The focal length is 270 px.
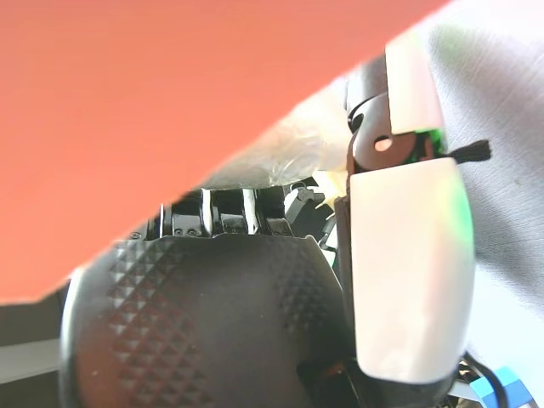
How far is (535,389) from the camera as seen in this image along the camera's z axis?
0.188 m

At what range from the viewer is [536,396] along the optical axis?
19.3cm

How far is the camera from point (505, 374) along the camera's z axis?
0.715 feet
